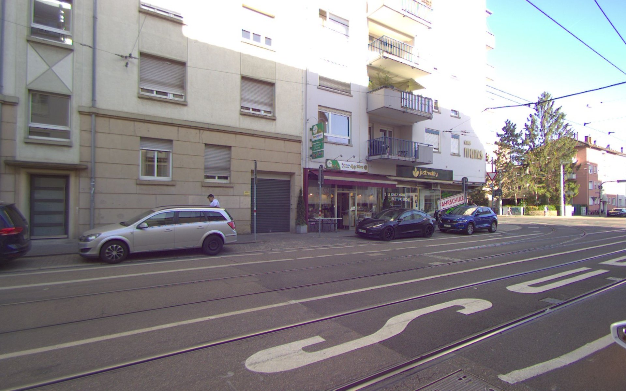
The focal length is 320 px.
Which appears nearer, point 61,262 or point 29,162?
point 61,262

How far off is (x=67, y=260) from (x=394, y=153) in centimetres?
1850

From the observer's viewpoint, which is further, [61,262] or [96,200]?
[96,200]

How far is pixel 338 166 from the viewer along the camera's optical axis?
18.0 meters

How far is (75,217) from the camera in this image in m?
11.5

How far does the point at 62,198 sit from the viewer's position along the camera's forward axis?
11.6 metres

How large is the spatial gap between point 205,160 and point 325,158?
6.31m

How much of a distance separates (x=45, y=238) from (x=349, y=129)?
47.5 feet

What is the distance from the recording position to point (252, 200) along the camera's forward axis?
13.3 meters

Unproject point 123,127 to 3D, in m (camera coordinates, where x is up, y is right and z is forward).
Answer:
(2.57, -7.33, 12.28)

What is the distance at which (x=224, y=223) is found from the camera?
34.6 feet

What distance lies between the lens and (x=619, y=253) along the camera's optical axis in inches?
382

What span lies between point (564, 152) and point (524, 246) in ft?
173

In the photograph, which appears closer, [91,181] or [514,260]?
[514,260]

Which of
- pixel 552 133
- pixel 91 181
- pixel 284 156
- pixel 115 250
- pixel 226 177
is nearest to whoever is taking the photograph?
pixel 115 250

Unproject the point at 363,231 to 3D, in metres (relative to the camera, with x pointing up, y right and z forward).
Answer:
(-1.52, 2.23, 14.87)

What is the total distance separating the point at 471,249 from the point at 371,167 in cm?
985

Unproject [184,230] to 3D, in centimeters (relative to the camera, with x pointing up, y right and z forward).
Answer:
(-95, -401, 981)

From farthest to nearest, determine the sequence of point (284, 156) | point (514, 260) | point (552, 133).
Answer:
point (552, 133)
point (284, 156)
point (514, 260)

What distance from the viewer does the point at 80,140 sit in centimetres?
1153

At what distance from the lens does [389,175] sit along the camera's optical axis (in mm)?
20378

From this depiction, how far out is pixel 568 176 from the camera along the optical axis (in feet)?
195

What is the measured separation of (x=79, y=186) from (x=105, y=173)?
922mm
